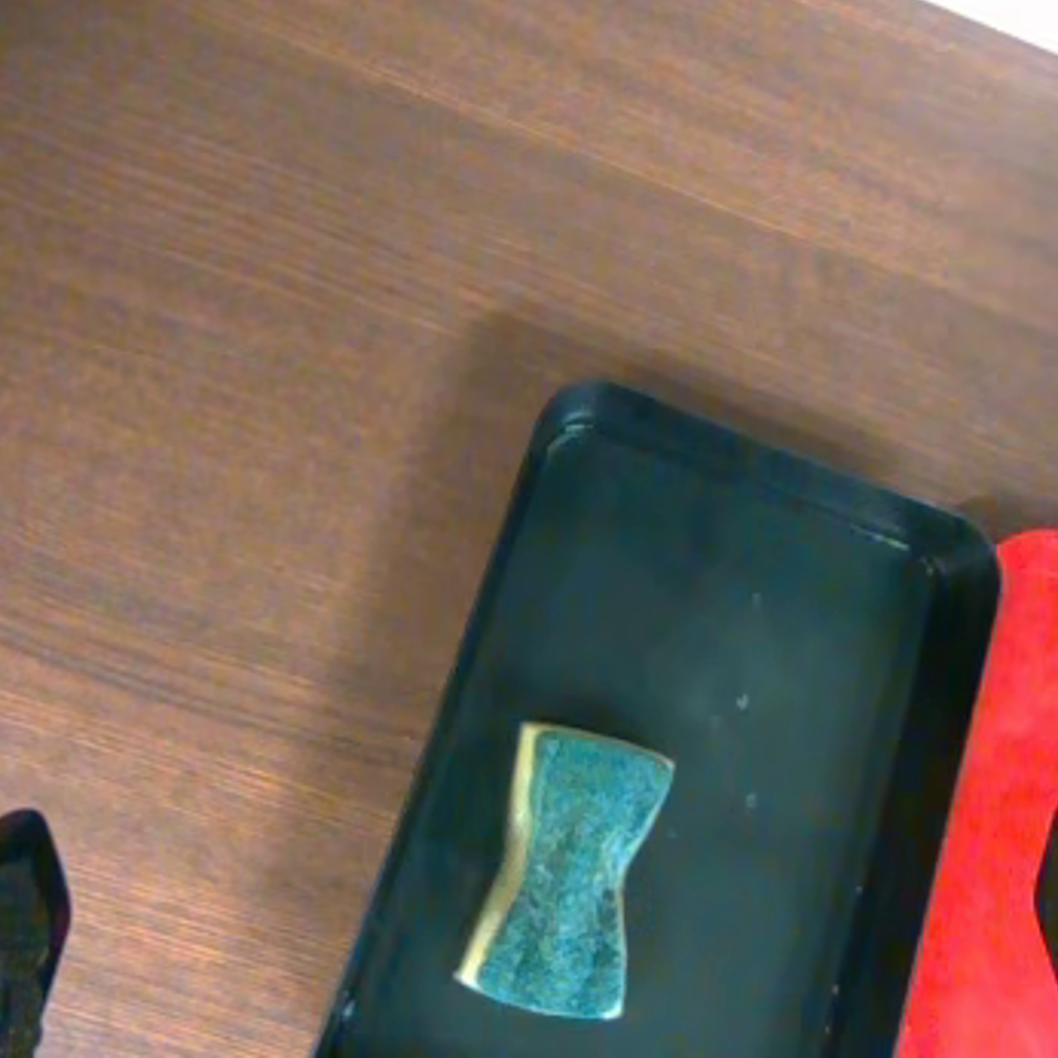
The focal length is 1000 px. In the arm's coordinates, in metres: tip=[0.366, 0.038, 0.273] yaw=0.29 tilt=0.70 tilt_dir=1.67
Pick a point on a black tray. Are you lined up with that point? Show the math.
Black tray: at (741, 631)
Spot straight below the gripper: (433, 773)
Error right in the picture: about 0.120 m
Error up in the picture: about 0.056 m
Picture right, in the arm's axes = (cos(yaw), sin(yaw)) = (cos(0.29), sin(0.29)) = (0.958, 0.286)
Picture up, in the arm's axes = (-sin(yaw), cos(yaw)) = (-0.286, 0.958)
Move = error right * picture right + error up * picture up = 0.120 * (0.958, 0.286) + 0.056 * (-0.286, 0.958) = (0.099, 0.088) m
New position = tip + move = (0.366, 0.038) + (0.099, 0.088) = (0.465, 0.126) m
Distance to move = sqrt(0.099^2 + 0.088^2) = 0.132 m
Lined up (within 0.02 m)? 0.132 >= 0.02, so no
